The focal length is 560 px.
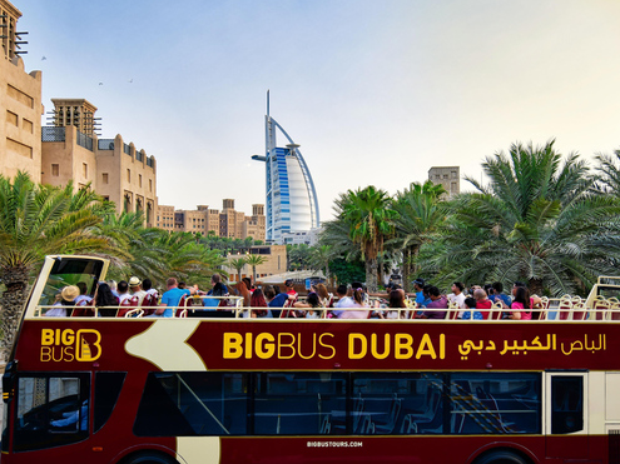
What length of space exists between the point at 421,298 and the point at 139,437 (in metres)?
5.65

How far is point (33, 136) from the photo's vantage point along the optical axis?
3685cm

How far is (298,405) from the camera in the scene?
684cm

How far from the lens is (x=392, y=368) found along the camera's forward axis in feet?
22.3

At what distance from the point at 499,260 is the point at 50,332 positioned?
40.7ft

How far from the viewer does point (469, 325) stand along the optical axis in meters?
6.92

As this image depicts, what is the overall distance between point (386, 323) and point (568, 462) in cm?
291

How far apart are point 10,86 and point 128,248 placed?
17395 millimetres

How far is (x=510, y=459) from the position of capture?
6875 millimetres

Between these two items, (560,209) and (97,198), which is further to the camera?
(97,198)

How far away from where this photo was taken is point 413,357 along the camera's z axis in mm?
6845

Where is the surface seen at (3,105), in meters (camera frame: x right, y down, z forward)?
(-17.65, -7.27, 33.11)

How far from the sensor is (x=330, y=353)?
22.4ft

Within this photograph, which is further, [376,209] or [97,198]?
[376,209]

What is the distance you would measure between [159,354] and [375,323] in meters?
2.65

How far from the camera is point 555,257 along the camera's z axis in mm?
15700

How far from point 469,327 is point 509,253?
9873 millimetres

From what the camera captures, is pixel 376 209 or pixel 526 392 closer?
pixel 526 392

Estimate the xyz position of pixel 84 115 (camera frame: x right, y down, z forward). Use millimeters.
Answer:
(-21400, -11047, 54361)

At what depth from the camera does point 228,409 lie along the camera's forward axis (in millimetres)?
6848

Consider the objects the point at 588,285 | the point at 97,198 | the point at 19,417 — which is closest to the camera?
the point at 19,417

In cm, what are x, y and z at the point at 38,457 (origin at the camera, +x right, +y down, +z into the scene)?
(-324, 270, 675)

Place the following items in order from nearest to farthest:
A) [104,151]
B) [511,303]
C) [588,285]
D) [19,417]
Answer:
[19,417], [511,303], [588,285], [104,151]
